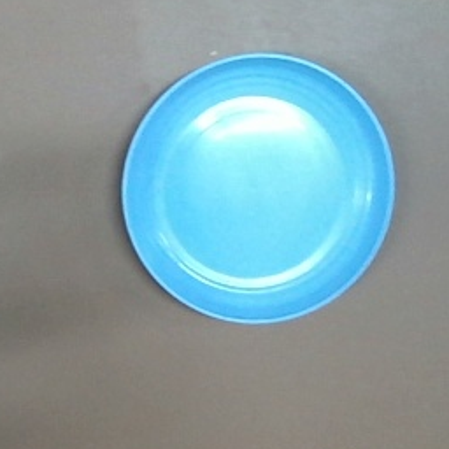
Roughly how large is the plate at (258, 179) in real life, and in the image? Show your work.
True size ≈ 19.6 cm
Edges: (123, 187), (393, 187)
Apparent size = 393 − 123 = 270 px
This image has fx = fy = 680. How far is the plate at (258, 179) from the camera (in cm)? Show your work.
Distance = focal length × true size ÷ apparent size = 680 × 19.6 ÷ 270 = 49.4 cm
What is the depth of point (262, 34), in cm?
49.4
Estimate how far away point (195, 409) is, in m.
0.544
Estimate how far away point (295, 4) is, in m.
0.491
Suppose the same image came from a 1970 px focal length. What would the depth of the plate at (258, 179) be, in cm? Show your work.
Distance = focal length × true size ÷ apparent size = 1970 × 19.6 ÷ 270 = 143.0 cm
